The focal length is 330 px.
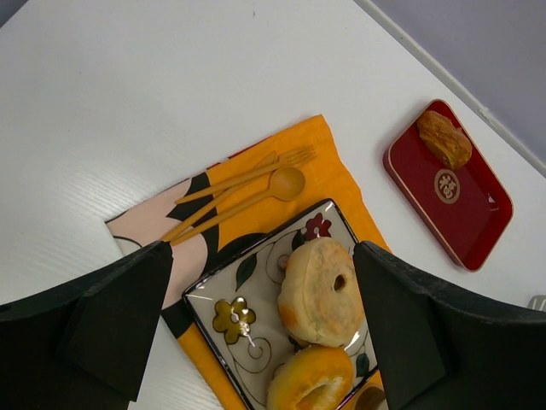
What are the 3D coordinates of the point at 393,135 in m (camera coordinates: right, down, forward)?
(0.174, -0.110, 0.490)

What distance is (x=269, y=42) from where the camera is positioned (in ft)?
1.41

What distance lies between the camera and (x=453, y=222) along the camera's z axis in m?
0.51

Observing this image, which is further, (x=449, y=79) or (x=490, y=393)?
(x=449, y=79)

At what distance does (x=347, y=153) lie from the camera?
0.45m

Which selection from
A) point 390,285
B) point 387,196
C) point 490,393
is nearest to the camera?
point 490,393

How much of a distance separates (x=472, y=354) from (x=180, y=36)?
1.379ft

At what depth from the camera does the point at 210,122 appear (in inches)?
15.08

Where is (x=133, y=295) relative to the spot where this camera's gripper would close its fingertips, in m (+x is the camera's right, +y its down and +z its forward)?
(-0.041, 0.012, -0.039)

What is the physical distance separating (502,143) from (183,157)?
0.56m

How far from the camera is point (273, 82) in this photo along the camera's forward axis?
42.3cm

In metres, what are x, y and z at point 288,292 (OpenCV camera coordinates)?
(0.013, 0.078, 0.315)

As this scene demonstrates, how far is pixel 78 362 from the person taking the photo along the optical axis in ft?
0.26

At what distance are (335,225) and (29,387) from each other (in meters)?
0.37

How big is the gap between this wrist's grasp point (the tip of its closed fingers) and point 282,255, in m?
0.23

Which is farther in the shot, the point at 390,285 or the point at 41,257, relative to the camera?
the point at 41,257

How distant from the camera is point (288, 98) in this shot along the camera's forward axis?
0.43m

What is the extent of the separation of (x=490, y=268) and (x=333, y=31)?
44.2 centimetres

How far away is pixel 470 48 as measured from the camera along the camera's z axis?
52.1cm

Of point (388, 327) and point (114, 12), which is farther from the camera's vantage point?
point (114, 12)

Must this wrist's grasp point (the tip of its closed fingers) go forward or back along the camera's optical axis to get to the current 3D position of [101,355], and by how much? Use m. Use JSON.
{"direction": "back", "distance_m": 0.059}

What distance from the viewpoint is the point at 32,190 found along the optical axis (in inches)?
12.08

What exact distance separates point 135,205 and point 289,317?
19.0 centimetres

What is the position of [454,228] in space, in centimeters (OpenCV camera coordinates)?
(27.6, 2.9, 51.1)

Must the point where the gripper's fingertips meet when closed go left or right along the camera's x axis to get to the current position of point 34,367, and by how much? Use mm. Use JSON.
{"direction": "left", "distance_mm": 42}

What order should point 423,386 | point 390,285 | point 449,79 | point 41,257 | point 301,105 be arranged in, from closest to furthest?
point 423,386
point 390,285
point 41,257
point 301,105
point 449,79

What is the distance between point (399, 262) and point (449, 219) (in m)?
0.46
